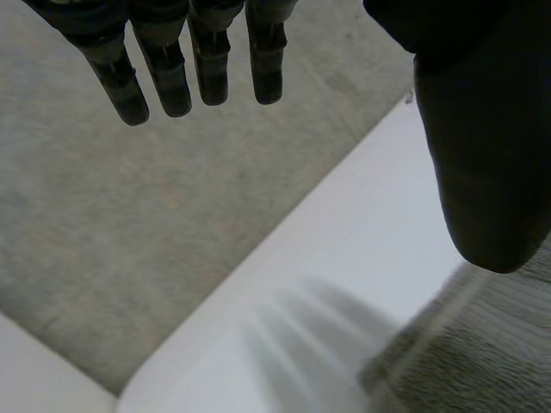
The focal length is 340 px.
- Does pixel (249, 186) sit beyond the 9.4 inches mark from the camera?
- yes
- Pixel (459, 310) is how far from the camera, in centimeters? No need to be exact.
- 19 centimeters
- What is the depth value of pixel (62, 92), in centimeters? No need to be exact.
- 45 centimeters
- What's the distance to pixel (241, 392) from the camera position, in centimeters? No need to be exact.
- 28 centimeters
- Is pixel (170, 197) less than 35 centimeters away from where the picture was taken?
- no
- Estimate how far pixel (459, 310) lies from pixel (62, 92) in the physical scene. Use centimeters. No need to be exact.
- 51 centimeters
